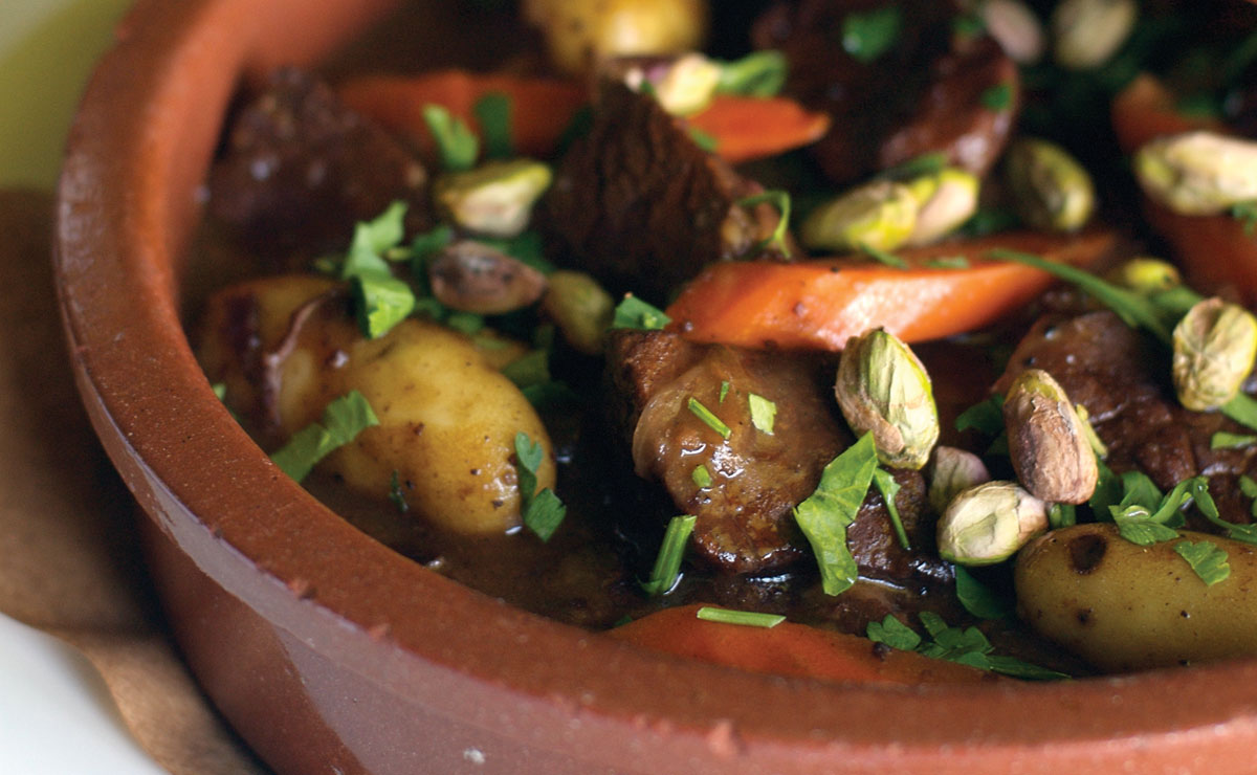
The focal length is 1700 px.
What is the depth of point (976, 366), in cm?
22.5
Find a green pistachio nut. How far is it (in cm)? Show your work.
Location: (887, 398)
Endpoints: (859, 335), (919, 467)
Span in pixels = √((919 − 859)² + (467 − 335)²) = 145 px
Physical span ≈ 1.7 cm
Depth = focal length × physical span / span in pixels = 1700 × 1.7 / 145 = 19.9 cm
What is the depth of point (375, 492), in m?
0.21
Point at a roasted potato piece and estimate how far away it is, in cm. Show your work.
Location: (396, 383)
Endpoints: (210, 303), (552, 486)
Span in pixels = √((552 − 210)² + (486 − 303)²) = 388 px
Physical span ≈ 4.8 cm
Depth = focal length × physical span / span in pixels = 1700 × 4.8 / 388 = 21.0 cm
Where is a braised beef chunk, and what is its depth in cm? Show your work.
Location: (754, 454)
Endpoints: (609, 351), (948, 579)
Span in pixels = √((948 − 609)² + (579 − 351)²) = 409 px
Physical span ≈ 4.8 cm
Depth = focal length × physical span / span in pixels = 1700 × 4.8 / 409 = 20.0 cm
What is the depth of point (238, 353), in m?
0.22
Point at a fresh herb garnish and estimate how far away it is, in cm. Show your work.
Location: (953, 646)
Endpoints: (869, 623), (1066, 676)
Span in pixels = √((1066 − 869)² + (676 − 623)²) = 204 px
Physical span ≈ 2.3 cm
Depth = focal length × physical span / span in pixels = 1700 × 2.3 / 204 = 19.2 cm
